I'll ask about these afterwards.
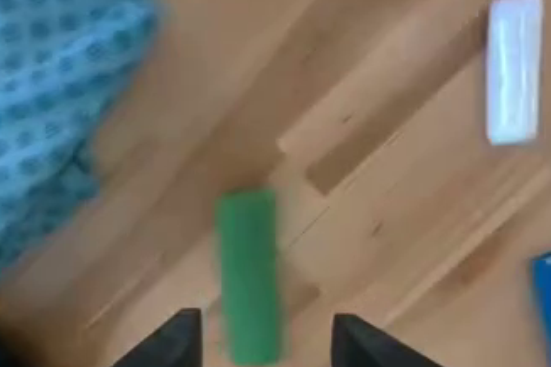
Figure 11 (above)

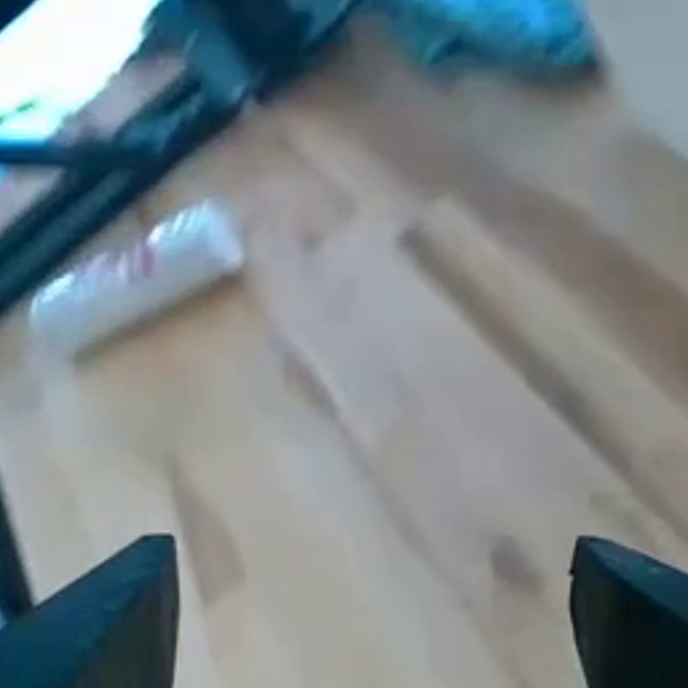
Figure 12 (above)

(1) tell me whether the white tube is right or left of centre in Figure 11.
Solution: Right
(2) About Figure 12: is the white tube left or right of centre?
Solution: Left
